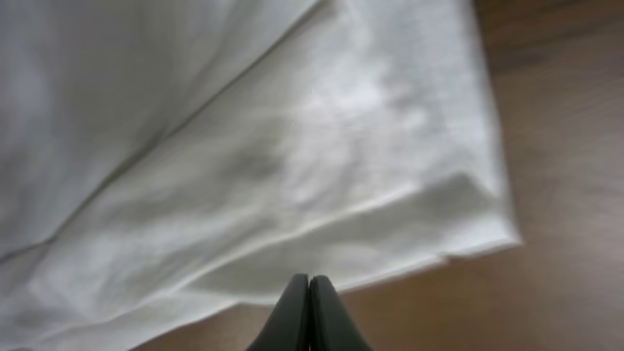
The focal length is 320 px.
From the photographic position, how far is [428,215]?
146 millimetres

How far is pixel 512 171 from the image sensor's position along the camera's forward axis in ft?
0.43

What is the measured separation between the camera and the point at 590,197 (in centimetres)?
12.6

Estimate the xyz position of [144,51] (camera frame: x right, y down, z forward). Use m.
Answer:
(-0.083, -0.062, 0.158)

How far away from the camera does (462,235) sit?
14.5cm

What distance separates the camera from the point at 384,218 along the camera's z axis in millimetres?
152

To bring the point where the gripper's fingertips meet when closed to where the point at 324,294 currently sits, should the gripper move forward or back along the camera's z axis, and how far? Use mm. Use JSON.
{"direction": "back", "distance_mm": 18}

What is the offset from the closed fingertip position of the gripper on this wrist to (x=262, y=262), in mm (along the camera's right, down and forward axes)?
(-26, 15, 85)

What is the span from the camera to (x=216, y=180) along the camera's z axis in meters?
0.17

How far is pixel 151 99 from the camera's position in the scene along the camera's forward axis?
0.17 m

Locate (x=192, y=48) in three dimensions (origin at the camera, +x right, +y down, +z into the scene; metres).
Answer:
(-0.056, -0.060, 0.150)

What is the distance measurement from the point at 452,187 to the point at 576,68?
0.201ft

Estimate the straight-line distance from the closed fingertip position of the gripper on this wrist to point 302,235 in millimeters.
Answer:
73

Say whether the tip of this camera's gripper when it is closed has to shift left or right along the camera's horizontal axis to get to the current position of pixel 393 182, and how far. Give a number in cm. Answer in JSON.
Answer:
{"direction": "right", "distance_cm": 3.9}

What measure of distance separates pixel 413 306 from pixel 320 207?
72 mm

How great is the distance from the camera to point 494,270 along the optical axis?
0.479 ft

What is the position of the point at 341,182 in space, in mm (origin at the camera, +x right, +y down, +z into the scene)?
(16, 4, 152)

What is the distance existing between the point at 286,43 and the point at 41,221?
217 mm

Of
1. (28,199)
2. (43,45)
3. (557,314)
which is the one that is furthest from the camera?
(28,199)

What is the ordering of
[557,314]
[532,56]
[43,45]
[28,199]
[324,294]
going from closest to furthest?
[324,294]
[532,56]
[557,314]
[43,45]
[28,199]

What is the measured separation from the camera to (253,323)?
19.7cm

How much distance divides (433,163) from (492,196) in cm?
2.9

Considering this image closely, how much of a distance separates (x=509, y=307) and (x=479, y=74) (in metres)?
0.11

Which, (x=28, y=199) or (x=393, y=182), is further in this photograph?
(x=28, y=199)

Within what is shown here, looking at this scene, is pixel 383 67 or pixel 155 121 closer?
pixel 383 67

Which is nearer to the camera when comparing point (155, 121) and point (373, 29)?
point (373, 29)
